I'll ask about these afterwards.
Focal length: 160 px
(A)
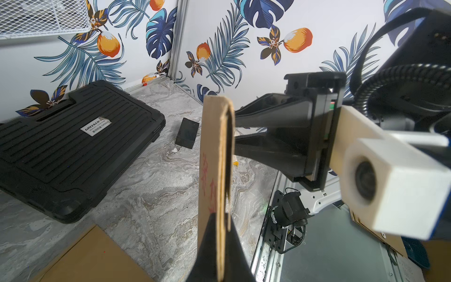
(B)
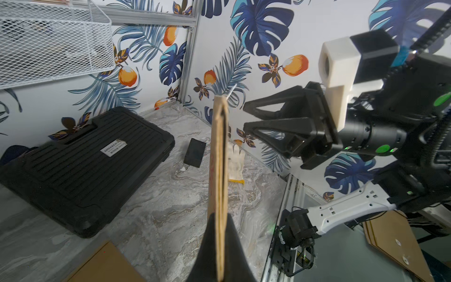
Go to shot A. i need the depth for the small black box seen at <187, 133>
62.0 cm.
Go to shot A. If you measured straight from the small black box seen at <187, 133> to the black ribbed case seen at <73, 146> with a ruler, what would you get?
32.9 cm.
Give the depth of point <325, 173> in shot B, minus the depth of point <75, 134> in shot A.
29.0 cm.
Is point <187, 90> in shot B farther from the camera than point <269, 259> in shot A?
Yes.
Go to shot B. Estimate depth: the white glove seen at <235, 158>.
75.1 cm.
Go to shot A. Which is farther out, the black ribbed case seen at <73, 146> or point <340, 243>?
Point <340, 243>.
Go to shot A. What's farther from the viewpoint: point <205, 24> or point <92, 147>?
Point <205, 24>.
